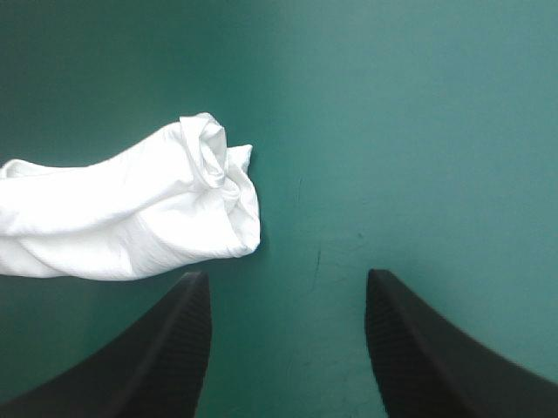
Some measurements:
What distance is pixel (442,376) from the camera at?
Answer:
approximately 7.0 cm
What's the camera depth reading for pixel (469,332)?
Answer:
approximately 31.5 cm
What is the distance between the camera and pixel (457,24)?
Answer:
approximately 35.9 cm
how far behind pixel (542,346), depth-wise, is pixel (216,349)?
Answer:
approximately 5.6 cm
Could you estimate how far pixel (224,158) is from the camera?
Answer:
approximately 37.2 cm
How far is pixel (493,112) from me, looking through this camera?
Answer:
approximately 33.9 cm
